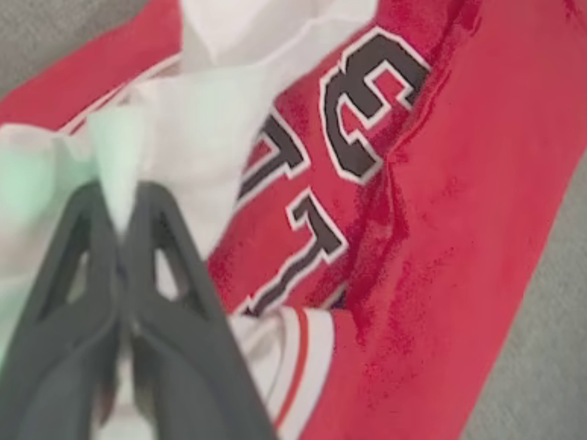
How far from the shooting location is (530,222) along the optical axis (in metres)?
0.36

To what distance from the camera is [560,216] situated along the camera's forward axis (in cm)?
40.4

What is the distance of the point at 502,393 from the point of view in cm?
33.0

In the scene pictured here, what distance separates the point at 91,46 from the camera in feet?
0.84

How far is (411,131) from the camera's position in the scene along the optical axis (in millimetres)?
323

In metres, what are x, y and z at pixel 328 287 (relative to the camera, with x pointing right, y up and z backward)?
(0.011, -0.024, -0.283)

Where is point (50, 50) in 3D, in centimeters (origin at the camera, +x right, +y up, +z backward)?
(-8.6, 6.0, -25.2)

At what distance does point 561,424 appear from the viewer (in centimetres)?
34.8

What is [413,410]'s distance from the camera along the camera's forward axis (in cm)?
28.1

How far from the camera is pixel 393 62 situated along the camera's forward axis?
0.34 metres

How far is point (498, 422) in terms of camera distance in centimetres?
32.3
